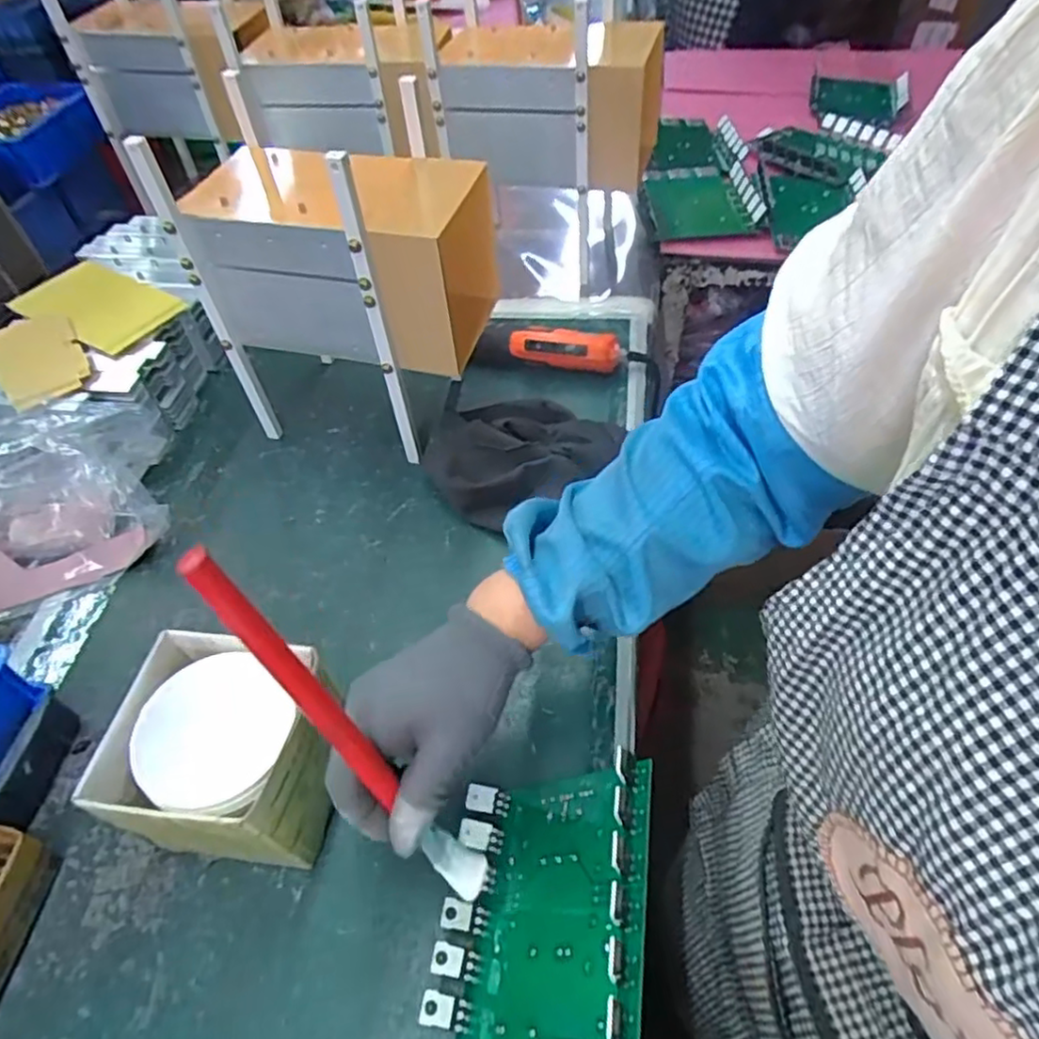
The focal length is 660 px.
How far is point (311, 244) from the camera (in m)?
0.511
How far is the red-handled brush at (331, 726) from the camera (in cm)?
32.5
